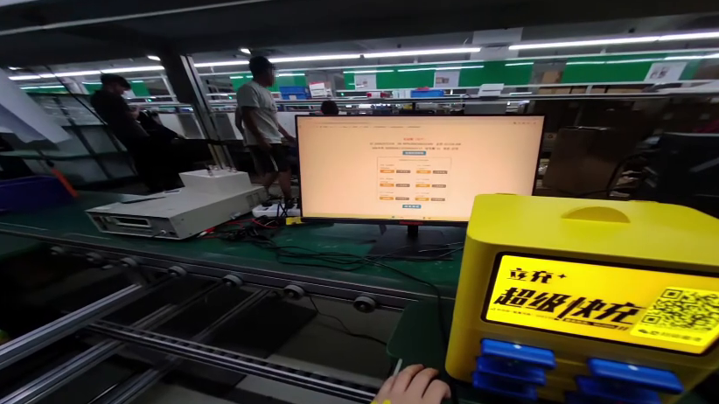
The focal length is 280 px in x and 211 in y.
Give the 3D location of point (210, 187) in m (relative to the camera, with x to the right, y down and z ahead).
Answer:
(-0.463, -0.051, 0.979)

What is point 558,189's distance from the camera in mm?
1904

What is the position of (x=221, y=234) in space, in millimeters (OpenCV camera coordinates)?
(-376, 126, 826)

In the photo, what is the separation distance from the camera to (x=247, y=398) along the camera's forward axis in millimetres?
933

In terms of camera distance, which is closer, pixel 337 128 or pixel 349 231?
pixel 337 128

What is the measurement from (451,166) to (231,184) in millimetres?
726

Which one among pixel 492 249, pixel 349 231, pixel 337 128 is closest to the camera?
pixel 492 249

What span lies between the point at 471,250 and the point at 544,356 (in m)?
0.17

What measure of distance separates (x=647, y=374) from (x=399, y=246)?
1.721ft

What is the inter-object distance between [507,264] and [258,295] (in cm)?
134.4

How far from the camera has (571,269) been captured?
0.623 feet

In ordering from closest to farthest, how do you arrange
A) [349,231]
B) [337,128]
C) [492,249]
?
[492,249] < [337,128] < [349,231]

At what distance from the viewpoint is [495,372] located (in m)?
0.25

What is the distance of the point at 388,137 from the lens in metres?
0.65

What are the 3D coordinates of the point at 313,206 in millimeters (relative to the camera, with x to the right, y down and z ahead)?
(-109, 18, 707)

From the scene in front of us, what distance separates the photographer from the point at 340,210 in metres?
0.69

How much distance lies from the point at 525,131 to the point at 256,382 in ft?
4.24

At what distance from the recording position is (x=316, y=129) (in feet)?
2.23

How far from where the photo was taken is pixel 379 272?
1.891 ft

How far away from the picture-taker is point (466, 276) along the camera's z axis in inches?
9.56

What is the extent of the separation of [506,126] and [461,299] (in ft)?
1.70

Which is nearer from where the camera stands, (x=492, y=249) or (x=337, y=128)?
(x=492, y=249)
